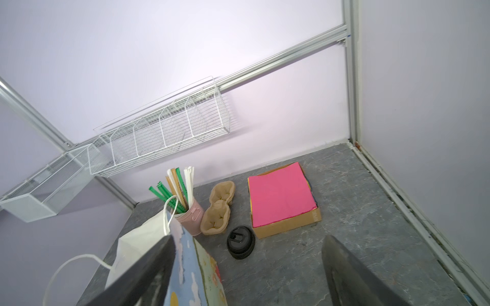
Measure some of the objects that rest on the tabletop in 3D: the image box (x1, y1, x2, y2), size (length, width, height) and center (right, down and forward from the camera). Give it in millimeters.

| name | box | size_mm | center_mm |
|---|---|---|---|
| black plastic cup lid | [227, 226, 255, 259] | [80, 77, 36] | [-9, 261, 548] |

